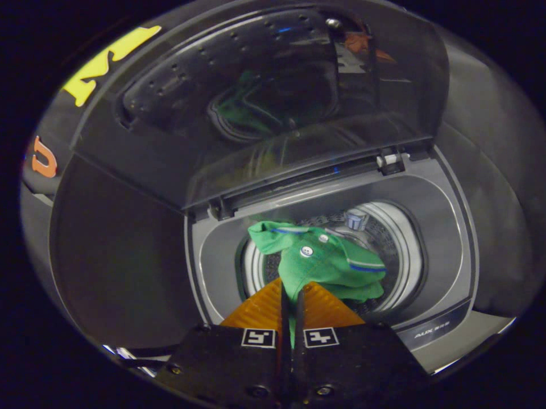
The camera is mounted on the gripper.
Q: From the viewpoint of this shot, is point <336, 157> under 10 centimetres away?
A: No.
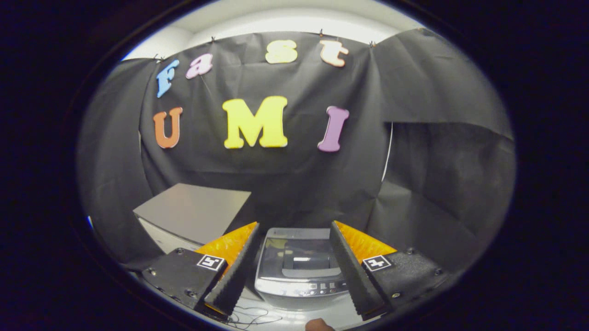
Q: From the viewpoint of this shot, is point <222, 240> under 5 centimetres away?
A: No.
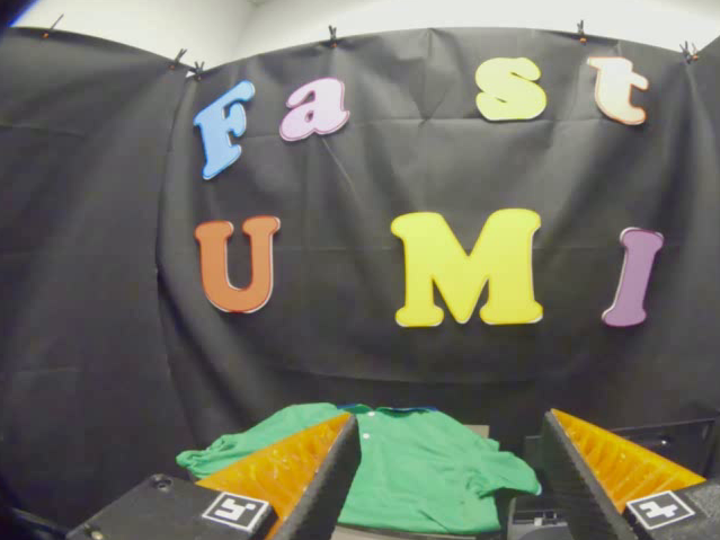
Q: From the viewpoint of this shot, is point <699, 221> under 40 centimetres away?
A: No.
